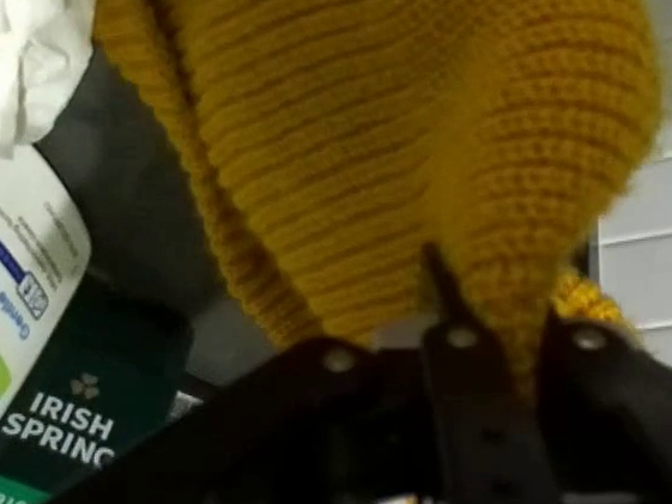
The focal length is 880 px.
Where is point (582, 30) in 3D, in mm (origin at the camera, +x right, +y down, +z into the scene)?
(43, -38, 151)

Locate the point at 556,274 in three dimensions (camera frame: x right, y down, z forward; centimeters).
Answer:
(3.6, 0.4, 14.5)

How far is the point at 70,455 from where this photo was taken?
325 millimetres

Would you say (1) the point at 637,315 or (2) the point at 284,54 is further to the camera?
(1) the point at 637,315

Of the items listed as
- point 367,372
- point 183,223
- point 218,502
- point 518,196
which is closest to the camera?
point 218,502

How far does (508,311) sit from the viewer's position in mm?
141

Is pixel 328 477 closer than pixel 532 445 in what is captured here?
No

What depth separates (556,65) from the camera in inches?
5.93

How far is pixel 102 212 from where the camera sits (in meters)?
0.344

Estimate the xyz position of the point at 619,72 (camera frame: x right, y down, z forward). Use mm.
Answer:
(49, -31, 150)

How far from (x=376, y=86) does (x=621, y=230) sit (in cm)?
46.6

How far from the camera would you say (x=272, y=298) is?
172mm

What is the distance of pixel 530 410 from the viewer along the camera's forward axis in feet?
0.344

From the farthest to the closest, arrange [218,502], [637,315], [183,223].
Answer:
1. [637,315]
2. [183,223]
3. [218,502]

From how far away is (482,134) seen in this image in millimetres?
153

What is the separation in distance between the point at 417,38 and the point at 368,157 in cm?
2.3

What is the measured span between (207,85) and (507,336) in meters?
0.074

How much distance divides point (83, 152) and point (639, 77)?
0.225 m

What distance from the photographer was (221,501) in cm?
9.6

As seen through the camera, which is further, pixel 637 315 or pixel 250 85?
pixel 637 315

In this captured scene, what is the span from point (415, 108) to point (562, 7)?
0.101ft

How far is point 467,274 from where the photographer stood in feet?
0.482

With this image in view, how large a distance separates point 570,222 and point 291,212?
52 millimetres
